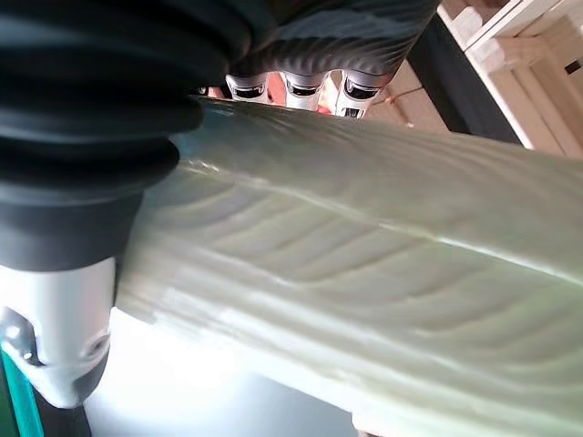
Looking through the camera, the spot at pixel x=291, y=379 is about 0.069 meters away.
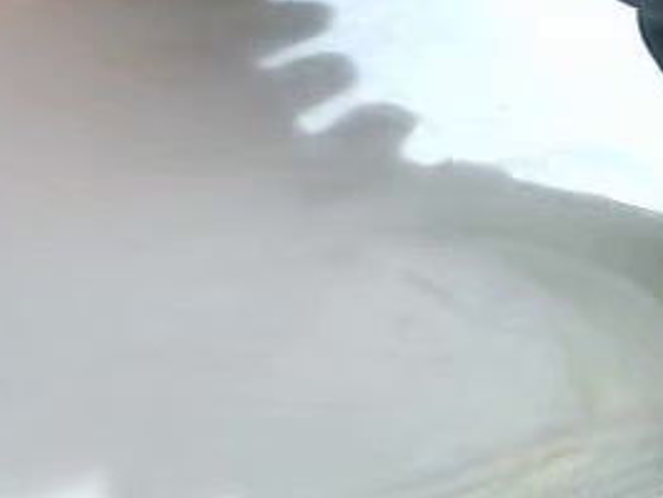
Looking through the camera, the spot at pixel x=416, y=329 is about 0.091 meters away.
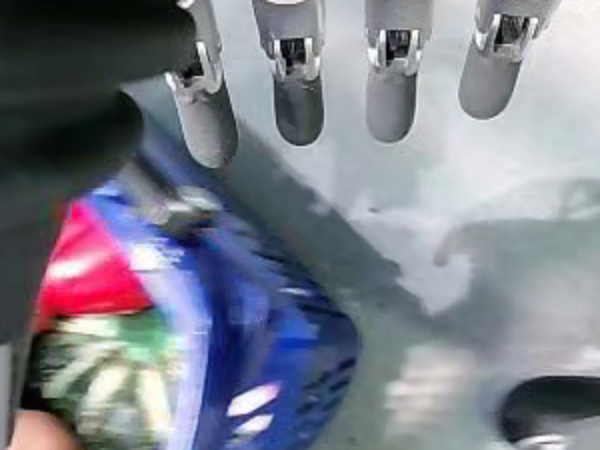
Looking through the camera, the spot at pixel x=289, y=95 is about 0.174 meters away.
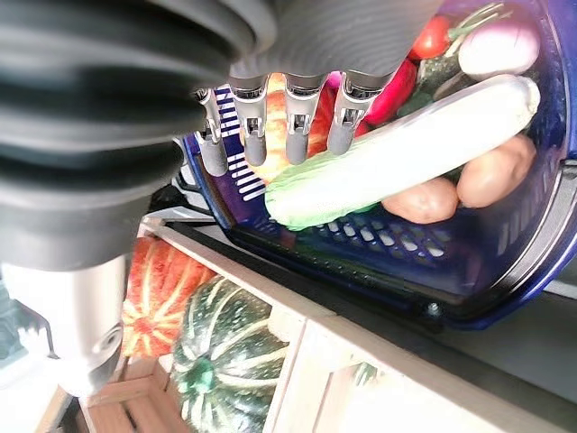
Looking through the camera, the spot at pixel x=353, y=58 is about 0.091 meters away.
